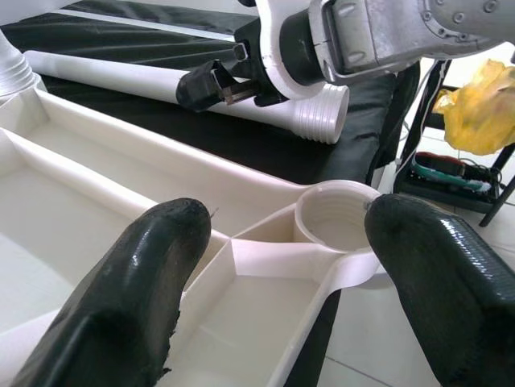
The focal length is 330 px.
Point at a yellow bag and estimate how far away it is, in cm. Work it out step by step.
Position in the image: (483, 105)
Edge pixels: (473, 73), (473, 154)
Apparent size = 154 - 73 = 81 px
True size ~ 19.4 cm
Depth = focal length * true size / apparent size = 330 * 19.4 / 81 = 79.0 cm
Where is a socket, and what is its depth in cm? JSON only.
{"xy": [338, 222], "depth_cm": 21.6}
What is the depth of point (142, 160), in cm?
29.5
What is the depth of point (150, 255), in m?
0.066
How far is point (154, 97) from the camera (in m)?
0.397
